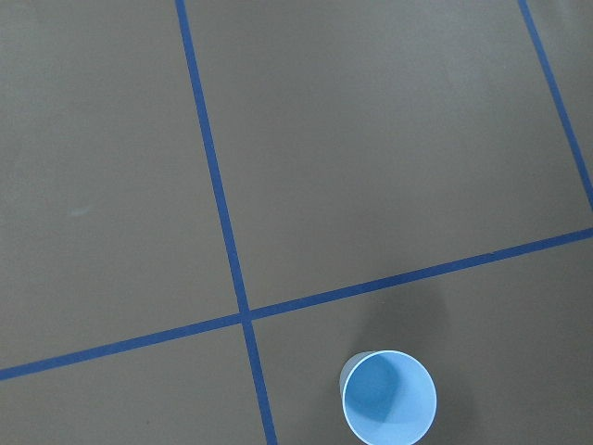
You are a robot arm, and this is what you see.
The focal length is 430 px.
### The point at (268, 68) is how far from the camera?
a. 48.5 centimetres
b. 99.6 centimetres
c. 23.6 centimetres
a. 48.5 centimetres

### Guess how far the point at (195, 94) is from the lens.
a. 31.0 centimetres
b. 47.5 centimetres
b. 47.5 centimetres

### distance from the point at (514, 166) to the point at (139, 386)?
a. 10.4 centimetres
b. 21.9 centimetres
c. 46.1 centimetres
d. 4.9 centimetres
c. 46.1 centimetres

